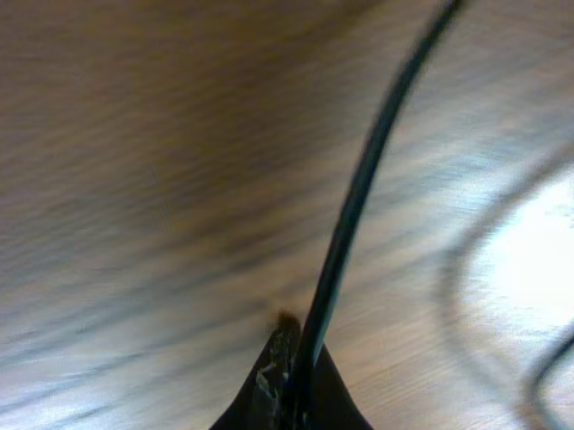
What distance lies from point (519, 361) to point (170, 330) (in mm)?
101

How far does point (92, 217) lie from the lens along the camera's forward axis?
84mm

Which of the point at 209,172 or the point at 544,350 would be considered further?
the point at 544,350

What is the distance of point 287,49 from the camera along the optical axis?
0.259 ft

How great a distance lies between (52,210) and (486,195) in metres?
0.099

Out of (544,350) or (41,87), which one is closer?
(41,87)

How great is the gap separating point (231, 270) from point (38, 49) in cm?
5.8

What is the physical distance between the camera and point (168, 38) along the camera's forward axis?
76mm

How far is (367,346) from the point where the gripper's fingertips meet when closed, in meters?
0.020

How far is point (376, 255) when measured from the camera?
96 millimetres

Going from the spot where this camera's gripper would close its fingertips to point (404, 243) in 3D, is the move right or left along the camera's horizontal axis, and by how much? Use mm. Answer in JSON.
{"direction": "right", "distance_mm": 26}

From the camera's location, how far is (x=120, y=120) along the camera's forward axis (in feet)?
0.258

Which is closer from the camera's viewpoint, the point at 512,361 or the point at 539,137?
the point at 539,137

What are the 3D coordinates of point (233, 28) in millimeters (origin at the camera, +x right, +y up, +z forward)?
(-10, 37, 76)

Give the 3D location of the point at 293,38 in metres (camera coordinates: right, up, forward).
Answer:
(0.001, 0.036, 0.078)

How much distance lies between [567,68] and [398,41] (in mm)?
43

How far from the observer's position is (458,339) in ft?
0.352

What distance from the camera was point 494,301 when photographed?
0.105m

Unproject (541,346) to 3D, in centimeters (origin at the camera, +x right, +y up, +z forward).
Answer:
(7.7, -4.0, 11.3)

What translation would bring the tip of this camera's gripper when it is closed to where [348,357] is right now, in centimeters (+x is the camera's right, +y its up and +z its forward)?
(1.3, -0.4, 0.8)

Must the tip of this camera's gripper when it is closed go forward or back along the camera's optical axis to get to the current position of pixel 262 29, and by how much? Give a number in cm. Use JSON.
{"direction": "back", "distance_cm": 1.8}

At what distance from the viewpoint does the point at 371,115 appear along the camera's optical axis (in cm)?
8.5

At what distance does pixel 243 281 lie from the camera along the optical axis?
0.093 meters

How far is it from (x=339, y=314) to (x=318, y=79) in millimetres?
57

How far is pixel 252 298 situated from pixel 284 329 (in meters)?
0.012
